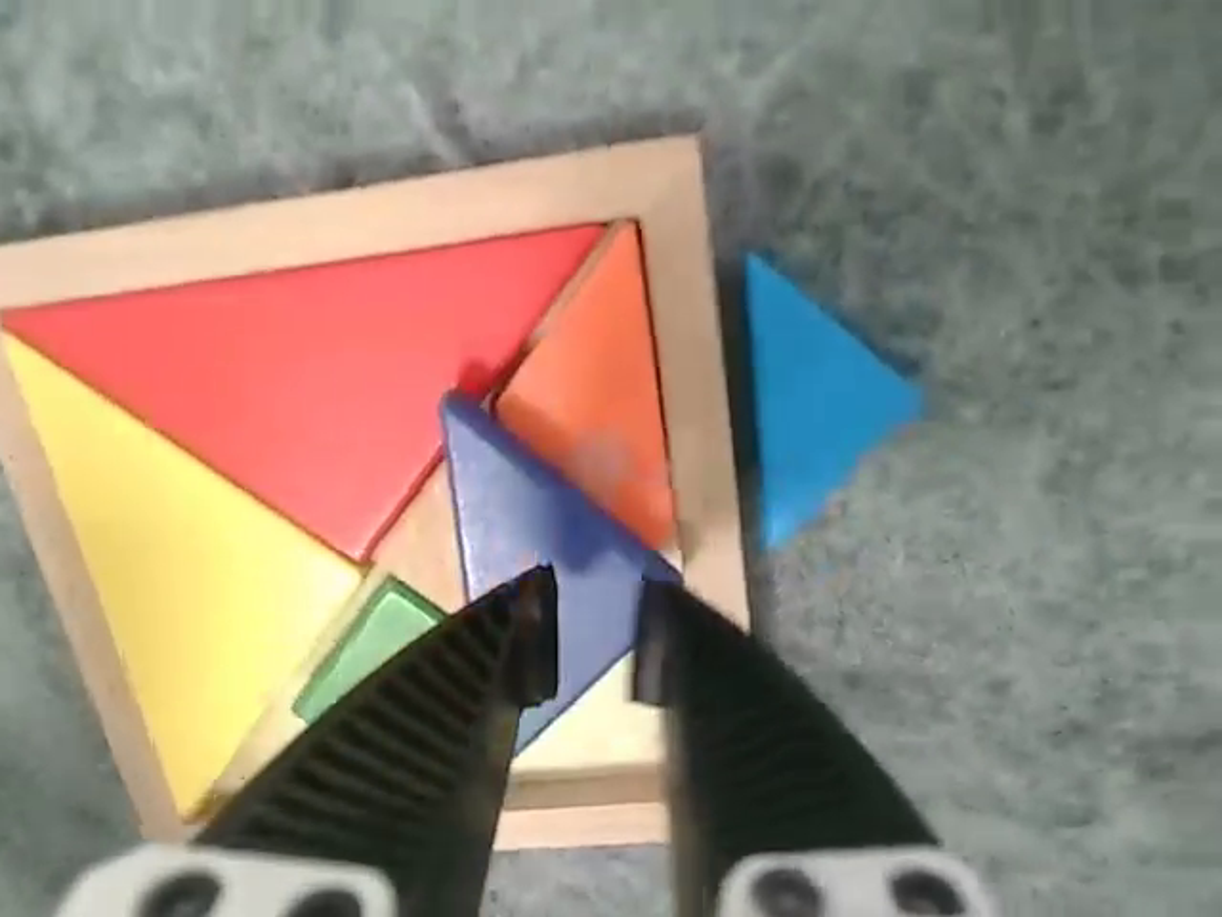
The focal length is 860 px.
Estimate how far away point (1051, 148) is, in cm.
12.3
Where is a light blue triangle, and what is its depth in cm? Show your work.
Position in the image: (812, 409)
Edges: (752, 401), (920, 392)
Apparent size = √((920 - 752)² + (401 - 392)²) = 168 px
Actual size ≈ 2.5 cm
Distance = focal length · actual size / apparent size = 860 · 2.5 / 168 = 12.8 cm
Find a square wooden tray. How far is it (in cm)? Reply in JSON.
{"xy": [384, 201], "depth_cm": 12.4}
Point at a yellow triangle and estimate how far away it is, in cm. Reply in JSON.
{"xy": [174, 562], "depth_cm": 14.8}
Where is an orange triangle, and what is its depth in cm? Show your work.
Position in the image: (602, 409)
Edges: (493, 404), (657, 383)
Apparent size = √((657 - 493)² + (404 - 383)²) = 165 px
Actual size ≈ 2.6 cm
Distance = focal length · actual size / apparent size = 860 · 2.6 / 165 = 13.6 cm
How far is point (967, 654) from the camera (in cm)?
15.0
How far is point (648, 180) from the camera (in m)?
0.12
